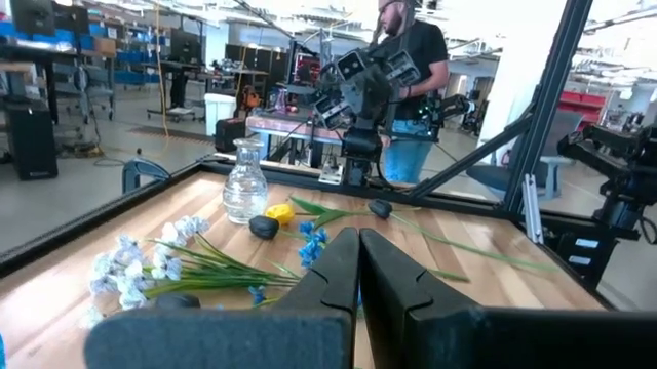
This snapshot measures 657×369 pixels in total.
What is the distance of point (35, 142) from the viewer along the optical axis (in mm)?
2735

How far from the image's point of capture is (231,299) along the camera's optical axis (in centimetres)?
37.0

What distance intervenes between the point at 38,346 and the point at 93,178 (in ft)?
10.670

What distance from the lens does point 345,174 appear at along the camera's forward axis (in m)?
0.775

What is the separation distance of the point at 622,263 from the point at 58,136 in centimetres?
535.3

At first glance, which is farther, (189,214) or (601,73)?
(601,73)

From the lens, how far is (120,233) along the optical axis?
0.474 meters

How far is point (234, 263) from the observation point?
16.15 inches

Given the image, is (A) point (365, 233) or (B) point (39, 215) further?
(B) point (39, 215)

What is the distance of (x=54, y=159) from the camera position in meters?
2.838

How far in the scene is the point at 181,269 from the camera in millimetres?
376

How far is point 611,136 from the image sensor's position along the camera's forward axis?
2.419 feet

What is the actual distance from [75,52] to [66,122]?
0.937 m

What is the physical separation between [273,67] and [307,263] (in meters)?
4.955

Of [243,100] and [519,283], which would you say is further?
[243,100]

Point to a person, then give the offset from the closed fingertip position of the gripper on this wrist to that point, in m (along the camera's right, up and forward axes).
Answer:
(427,45), offset (0.469, 0.722, 1.530)

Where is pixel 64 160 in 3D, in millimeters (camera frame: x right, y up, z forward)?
(-2629, 267, 3246)

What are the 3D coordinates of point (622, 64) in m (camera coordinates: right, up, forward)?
(3.373, 1.429, 3.808)
